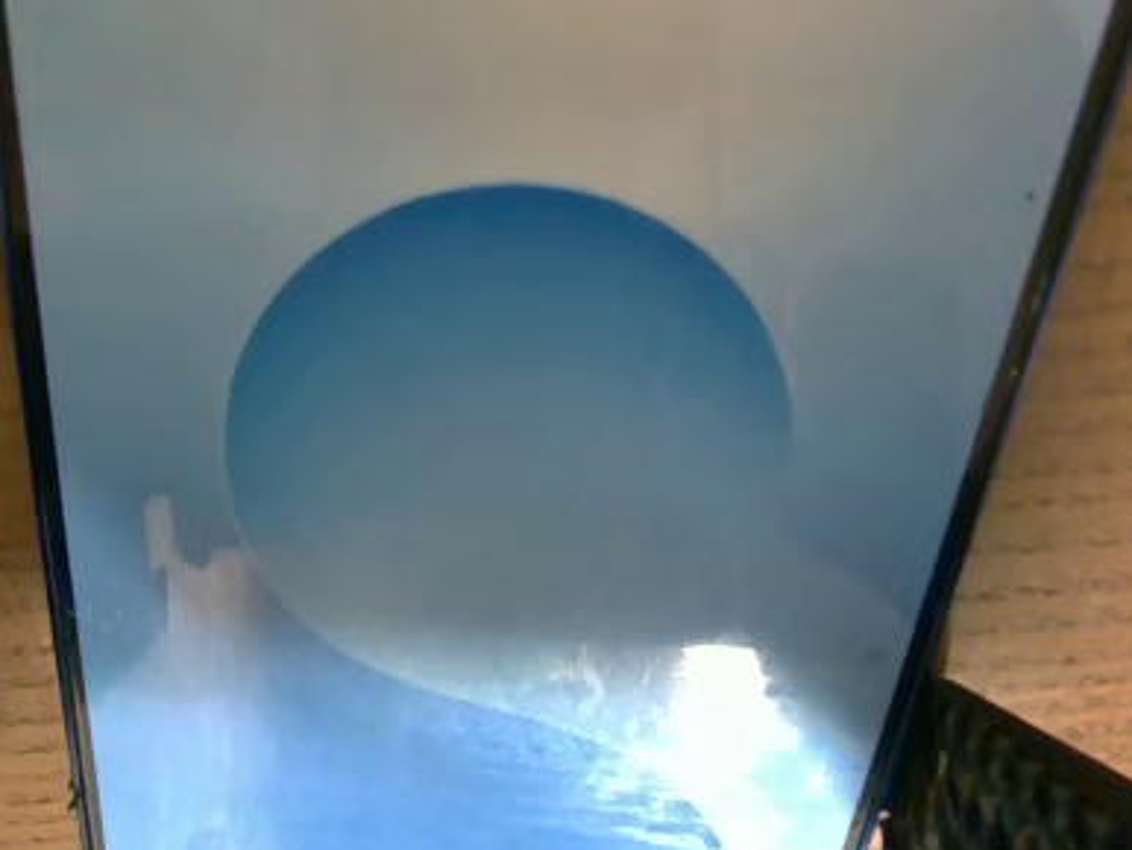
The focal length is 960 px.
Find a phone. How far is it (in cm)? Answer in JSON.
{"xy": [544, 165], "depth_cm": 6.4}
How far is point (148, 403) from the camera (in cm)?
7.2
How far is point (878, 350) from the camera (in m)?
0.07
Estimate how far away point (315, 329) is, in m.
0.07
